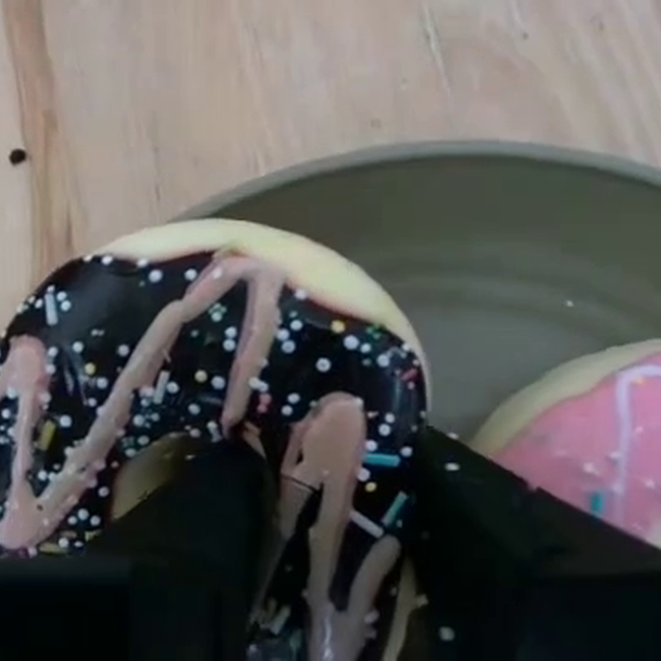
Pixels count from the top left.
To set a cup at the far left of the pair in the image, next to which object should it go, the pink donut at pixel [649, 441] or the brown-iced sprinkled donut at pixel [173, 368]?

The brown-iced sprinkled donut.

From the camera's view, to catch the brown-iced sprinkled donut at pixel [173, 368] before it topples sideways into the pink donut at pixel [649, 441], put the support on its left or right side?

Right.

